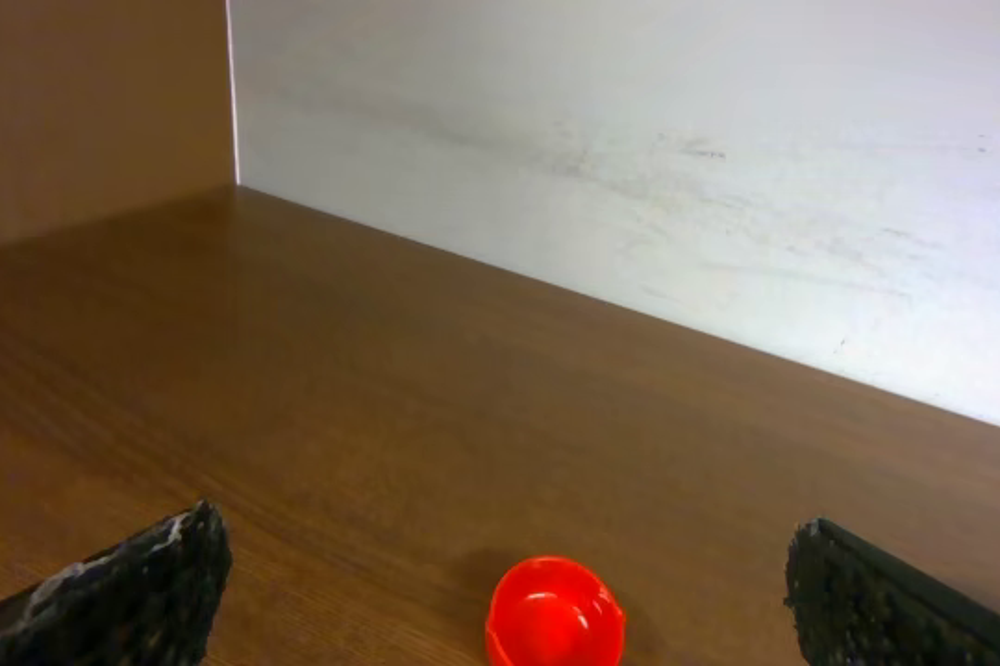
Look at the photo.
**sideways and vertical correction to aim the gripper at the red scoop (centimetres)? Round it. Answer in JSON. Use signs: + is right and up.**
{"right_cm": 2, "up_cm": -17}

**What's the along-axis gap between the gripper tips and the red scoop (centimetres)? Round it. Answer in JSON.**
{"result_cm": 12}

